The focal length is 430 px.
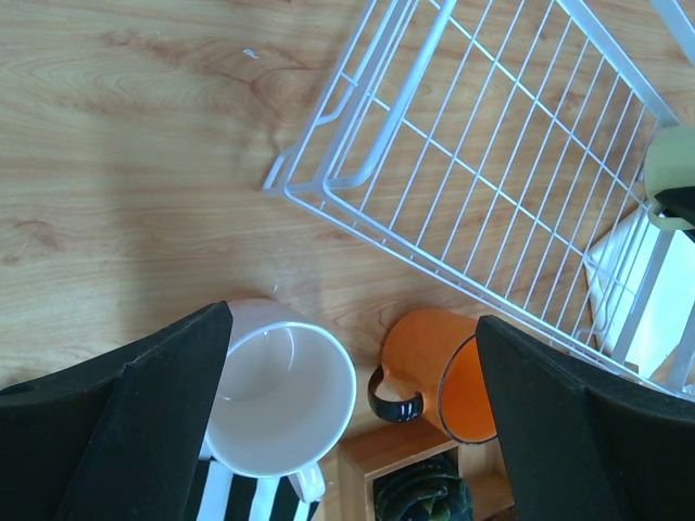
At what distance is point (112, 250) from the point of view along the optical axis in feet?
0.848

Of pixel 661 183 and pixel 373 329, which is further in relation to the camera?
pixel 661 183

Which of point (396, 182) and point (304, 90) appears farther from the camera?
point (396, 182)

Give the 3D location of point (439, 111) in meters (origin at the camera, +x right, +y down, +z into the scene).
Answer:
(0.072, -0.129, 0.357)

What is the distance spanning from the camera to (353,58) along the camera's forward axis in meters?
0.316

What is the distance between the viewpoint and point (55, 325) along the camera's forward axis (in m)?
0.249

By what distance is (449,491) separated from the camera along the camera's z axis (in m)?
0.327

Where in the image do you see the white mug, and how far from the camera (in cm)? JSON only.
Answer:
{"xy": [280, 396], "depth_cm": 30.1}

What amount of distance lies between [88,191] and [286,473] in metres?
0.200

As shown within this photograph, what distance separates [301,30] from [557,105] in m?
0.273

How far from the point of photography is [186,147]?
0.887 ft

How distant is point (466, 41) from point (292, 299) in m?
0.264

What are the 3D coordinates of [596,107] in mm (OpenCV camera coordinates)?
(260, -167, 449)

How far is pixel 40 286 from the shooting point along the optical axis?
243 millimetres

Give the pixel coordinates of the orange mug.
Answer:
(446, 375)

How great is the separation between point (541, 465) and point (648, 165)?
1.373 feet

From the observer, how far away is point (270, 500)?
1.025 feet

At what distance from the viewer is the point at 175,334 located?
0.357ft

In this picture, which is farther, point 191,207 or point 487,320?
point 191,207

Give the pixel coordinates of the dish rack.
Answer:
(326, 178)
